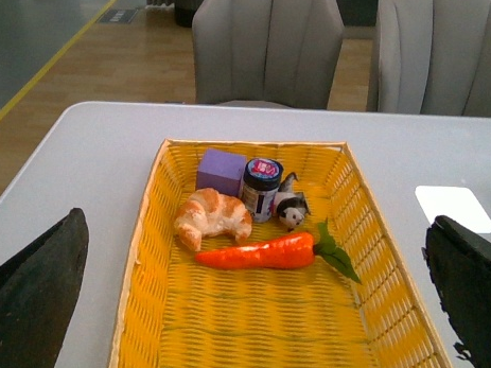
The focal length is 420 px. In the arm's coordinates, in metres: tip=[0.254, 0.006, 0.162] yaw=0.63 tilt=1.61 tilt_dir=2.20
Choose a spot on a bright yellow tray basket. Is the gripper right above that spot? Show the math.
Bright yellow tray basket: pixel (142, 272)
Going straight down, the gripper lands: below the picture
Error right in the picture ≈ -0.076 m
Error up in the picture ≈ 0.244 m
Picture right, in the arm's axes = (cos(yaw), sin(yaw)) = (cos(0.63), sin(0.63)) = (0.808, 0.589)
Picture up, in the arm's axes = (-sin(yaw), cos(yaw)) = (-0.589, 0.808)
Move = error right * picture right + error up * picture up = -0.076 * (0.808, 0.589) + 0.244 * (-0.589, 0.808) = (-0.205, 0.152) m
Target = tip + move = (0.254, 0.006) + (-0.205, 0.152) = (0.049, 0.158) m
Length of the move = sqrt((-0.205)^2 + 0.152^2) = 0.255 m
Lined up (within 0.02 m)? 0.255 >= 0.02, so no
